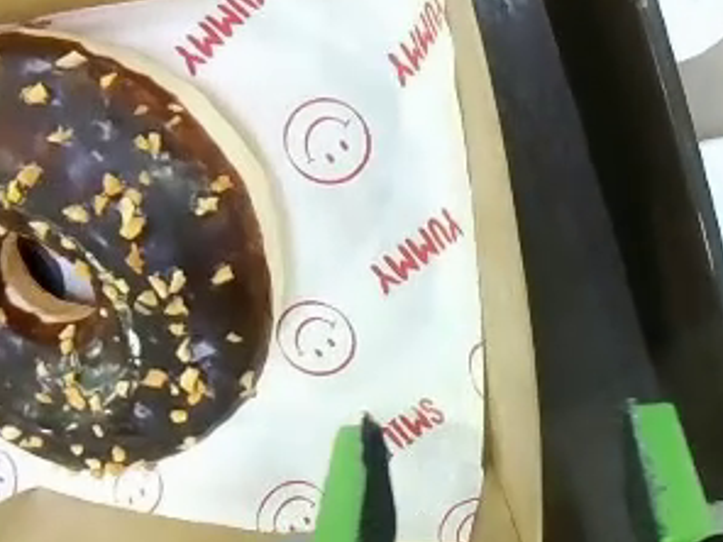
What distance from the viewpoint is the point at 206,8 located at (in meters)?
0.164

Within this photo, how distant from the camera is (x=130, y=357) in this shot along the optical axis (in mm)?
167

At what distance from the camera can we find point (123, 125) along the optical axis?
15.4cm

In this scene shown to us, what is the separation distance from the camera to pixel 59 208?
156 mm

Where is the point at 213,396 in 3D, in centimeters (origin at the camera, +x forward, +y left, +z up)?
(17.1, 2.9, -2.5)

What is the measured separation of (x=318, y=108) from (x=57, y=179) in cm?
5.1

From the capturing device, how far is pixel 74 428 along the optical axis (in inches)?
6.95

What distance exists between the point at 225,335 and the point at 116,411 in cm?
2.9

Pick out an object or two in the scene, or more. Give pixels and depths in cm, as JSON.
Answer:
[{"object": "chocolate donut", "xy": [69, 252], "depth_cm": 16.2}]

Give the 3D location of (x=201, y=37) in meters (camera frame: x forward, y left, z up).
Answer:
(0.165, 0.031, 0.045)

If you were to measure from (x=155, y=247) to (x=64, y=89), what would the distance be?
0.111ft

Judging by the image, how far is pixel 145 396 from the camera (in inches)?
6.72

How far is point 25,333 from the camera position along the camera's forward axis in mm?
171

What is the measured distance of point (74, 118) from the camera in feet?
0.506

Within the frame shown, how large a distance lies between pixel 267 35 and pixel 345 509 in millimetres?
90
